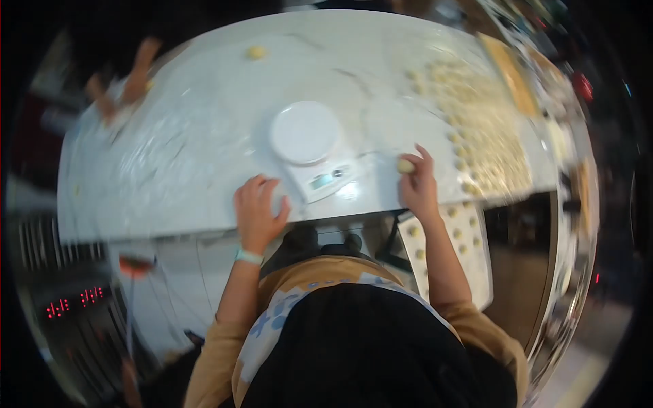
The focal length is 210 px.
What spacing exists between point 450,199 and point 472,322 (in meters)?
0.296

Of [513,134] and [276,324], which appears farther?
[513,134]

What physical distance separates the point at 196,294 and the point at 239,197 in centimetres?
121.7

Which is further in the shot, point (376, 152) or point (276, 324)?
point (376, 152)

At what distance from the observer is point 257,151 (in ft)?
1.303

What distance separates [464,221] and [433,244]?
0.502m

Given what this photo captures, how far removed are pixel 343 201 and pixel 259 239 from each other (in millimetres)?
177

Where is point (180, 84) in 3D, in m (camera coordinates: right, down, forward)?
(-0.381, -0.324, 0.376)

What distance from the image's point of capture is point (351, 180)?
1.302 feet

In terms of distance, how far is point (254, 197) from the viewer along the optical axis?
0.367 meters

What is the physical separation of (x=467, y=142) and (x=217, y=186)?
1.901ft

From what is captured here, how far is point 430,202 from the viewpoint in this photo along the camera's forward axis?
0.355 metres

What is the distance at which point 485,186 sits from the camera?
0.401 metres

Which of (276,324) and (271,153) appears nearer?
(276,324)

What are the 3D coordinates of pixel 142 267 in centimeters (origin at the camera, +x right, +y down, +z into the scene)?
(-139.8, 44.9, 107.9)

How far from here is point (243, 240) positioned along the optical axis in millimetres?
372

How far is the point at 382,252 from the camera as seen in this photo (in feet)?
3.929

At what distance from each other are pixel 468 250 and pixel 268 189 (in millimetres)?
808

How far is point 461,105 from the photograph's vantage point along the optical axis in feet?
1.314

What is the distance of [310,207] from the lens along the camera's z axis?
0.404 m

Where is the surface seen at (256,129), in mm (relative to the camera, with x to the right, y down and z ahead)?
(-145, -162, 398)
